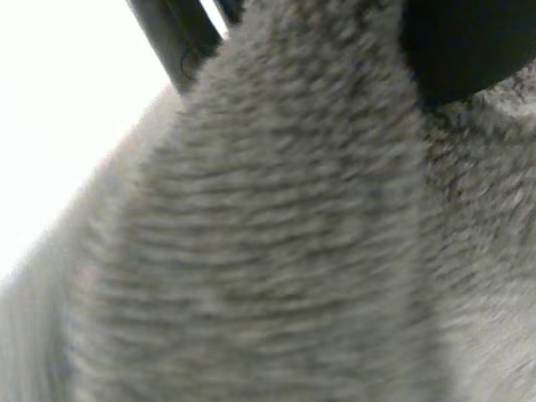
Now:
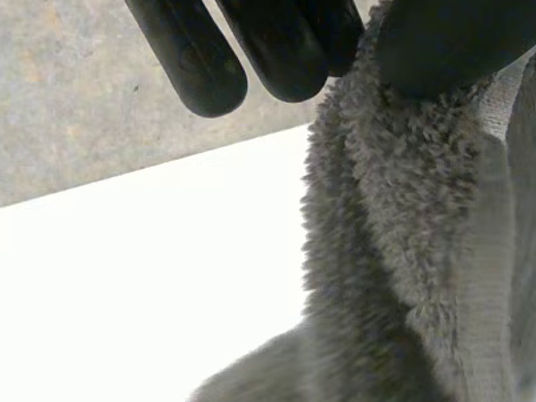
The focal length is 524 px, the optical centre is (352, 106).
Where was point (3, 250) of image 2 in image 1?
out of view
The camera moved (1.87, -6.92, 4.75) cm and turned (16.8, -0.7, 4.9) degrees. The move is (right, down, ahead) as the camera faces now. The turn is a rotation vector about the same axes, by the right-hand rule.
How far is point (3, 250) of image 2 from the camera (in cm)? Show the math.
Match in image 1: out of view, so can't triangulate
Depth by eye ≈ 50.3 cm
